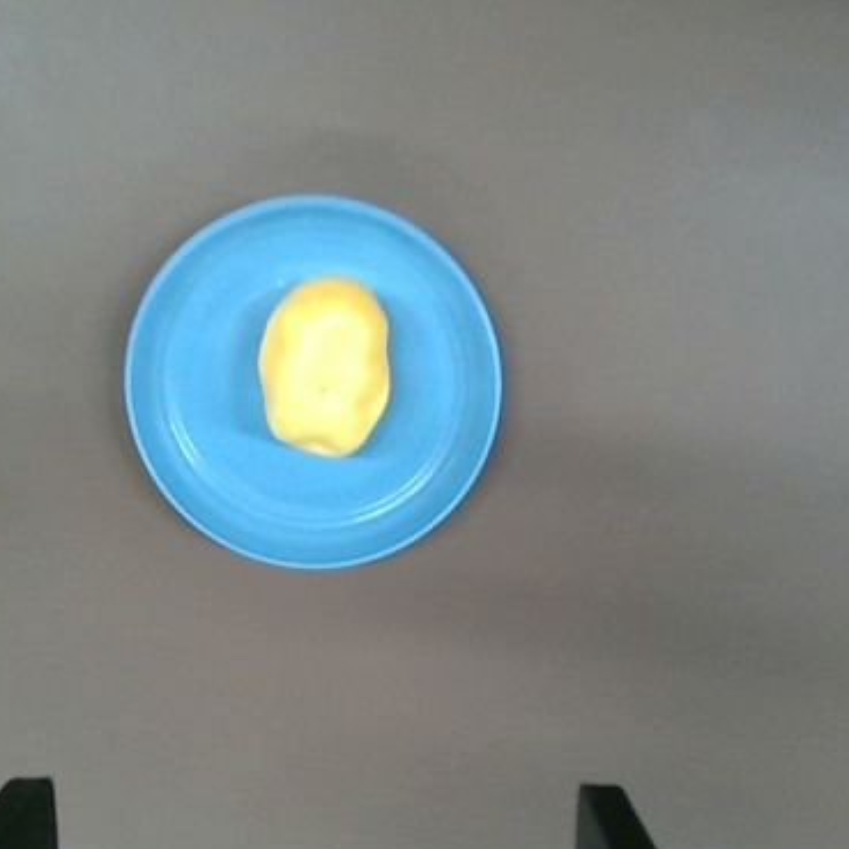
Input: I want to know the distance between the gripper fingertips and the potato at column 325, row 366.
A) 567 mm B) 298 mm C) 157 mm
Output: B)
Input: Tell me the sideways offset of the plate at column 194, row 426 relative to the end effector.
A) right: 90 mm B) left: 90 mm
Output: B)
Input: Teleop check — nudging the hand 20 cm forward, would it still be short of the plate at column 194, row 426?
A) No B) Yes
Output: B)
